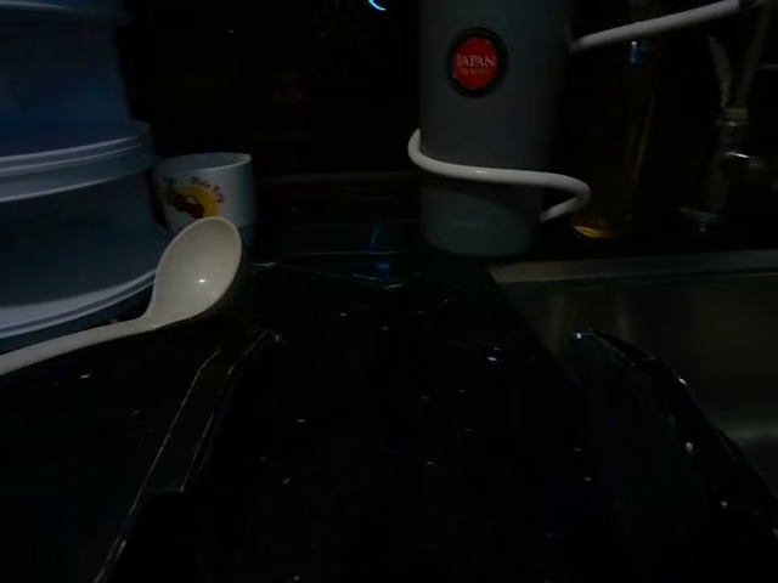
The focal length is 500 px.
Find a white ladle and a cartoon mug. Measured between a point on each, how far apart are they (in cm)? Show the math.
White ladle: pixel (201, 260), depth ~ 34.0 cm
Cartoon mug: pixel (198, 185), depth ~ 41.9 cm
Difference across the image ~ 7.5 cm
Depth difference = 41.9 - 34.0 = 7.9 cm
Distance = sqrt(difference across the image**2 + depth difference**2) = sqrt(7.5**2 + 7.9**2) = 10.9 cm
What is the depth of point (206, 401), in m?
0.075
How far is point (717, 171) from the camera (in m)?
0.490
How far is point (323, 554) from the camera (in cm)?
18.6
